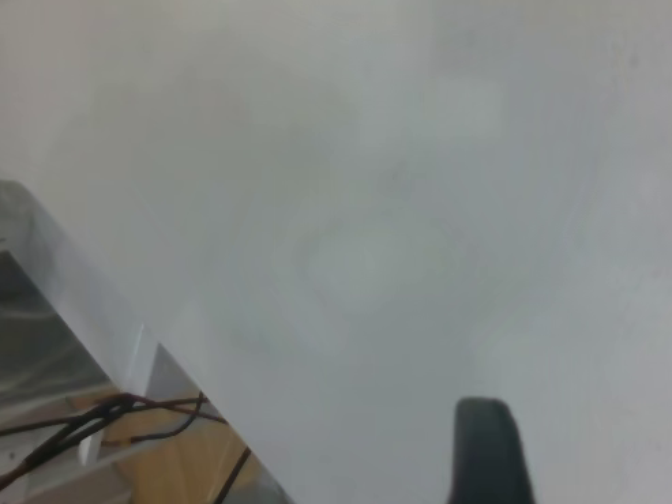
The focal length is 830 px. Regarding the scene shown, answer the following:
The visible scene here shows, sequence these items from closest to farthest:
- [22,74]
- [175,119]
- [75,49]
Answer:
[175,119] → [75,49] → [22,74]

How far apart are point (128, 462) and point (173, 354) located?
226.4cm

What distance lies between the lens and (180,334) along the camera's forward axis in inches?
15.33

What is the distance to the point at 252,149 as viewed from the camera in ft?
1.072

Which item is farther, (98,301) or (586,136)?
(98,301)

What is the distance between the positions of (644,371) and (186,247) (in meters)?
0.213

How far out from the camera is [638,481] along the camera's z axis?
0.235 meters

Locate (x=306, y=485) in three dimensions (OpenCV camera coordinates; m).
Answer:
(-0.012, 0.097, 0.344)

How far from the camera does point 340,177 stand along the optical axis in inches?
11.64

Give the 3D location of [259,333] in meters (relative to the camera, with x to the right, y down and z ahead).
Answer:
(-0.032, 0.034, 0.347)

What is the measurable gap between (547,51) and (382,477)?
16.7 centimetres

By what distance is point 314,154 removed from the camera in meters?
0.303

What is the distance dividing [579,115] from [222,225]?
17.0cm

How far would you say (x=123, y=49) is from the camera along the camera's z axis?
0.377 metres

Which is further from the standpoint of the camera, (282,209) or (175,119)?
(175,119)

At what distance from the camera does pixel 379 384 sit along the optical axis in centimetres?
30.2

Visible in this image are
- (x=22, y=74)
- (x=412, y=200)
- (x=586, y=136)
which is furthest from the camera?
(x=22, y=74)

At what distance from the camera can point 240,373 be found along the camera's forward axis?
14.24 inches

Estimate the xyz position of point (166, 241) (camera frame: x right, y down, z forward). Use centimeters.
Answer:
(-7.8, -0.5, 38.3)

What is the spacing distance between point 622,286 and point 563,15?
0.075m

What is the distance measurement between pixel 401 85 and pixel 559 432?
0.119 meters

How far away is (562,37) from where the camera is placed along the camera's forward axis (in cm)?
22.6
